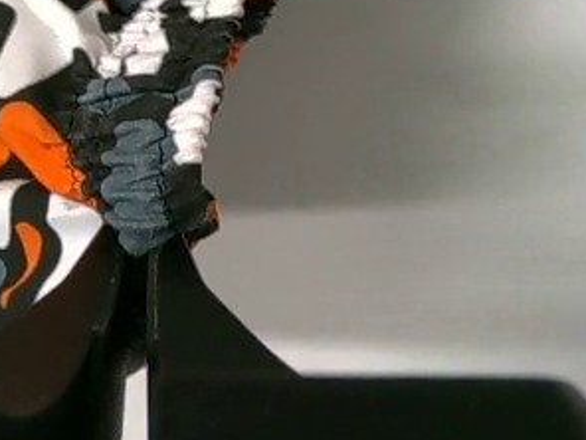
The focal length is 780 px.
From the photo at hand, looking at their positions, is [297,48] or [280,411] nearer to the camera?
[280,411]

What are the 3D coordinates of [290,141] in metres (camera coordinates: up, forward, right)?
(0.038, 0.379, -0.002)

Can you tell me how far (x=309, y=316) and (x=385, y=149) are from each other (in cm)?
9.3

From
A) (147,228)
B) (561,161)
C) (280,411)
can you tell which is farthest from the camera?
(561,161)

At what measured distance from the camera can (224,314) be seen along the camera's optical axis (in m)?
0.097

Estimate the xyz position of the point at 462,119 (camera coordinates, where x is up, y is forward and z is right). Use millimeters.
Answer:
(44, 349, 73)

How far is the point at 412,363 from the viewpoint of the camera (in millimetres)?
386

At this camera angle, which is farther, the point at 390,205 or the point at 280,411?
the point at 390,205

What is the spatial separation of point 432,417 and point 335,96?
33.7 centimetres

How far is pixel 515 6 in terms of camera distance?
0.330 metres

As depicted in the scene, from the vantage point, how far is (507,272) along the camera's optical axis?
359 mm

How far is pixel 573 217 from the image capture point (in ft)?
1.128

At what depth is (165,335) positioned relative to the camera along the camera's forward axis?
8.8cm

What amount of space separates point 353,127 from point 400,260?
6.5cm

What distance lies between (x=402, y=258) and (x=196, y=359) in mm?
299

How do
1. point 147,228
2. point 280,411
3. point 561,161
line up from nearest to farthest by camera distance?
1. point 280,411
2. point 147,228
3. point 561,161

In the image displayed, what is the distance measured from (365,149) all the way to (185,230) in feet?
0.807

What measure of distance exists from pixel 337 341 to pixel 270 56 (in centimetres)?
14.4

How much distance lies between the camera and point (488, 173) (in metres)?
0.351

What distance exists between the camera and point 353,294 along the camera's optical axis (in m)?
0.387

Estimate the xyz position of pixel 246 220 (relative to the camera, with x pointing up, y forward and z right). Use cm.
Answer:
(0.0, 39.8, -2.4)

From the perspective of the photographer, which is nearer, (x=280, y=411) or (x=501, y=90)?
(x=280, y=411)

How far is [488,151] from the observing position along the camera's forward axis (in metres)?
0.348
